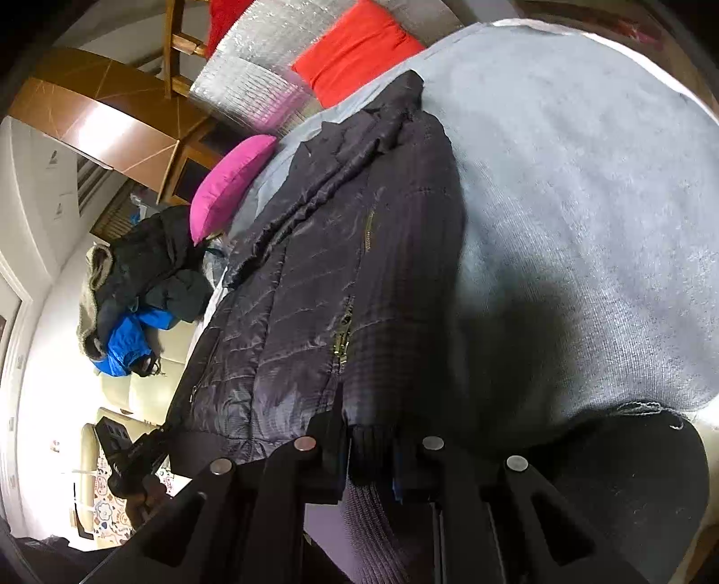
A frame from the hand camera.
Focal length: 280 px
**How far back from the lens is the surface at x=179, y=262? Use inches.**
30.3 in

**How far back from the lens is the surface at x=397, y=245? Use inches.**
6.4 in

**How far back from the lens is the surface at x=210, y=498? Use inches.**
2.1 in

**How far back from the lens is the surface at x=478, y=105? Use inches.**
8.9 in

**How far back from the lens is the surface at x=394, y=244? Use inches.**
6.5 in

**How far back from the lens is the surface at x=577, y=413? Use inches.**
3.9 in

